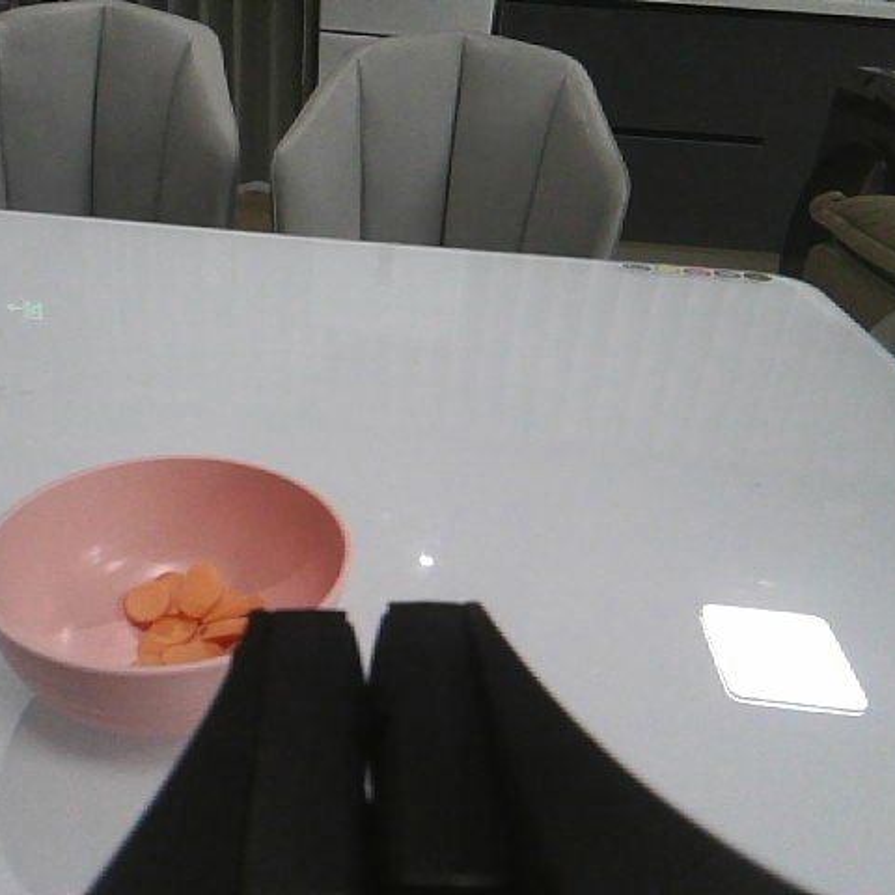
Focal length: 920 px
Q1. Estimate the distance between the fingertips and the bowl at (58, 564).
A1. ~10.9 in.

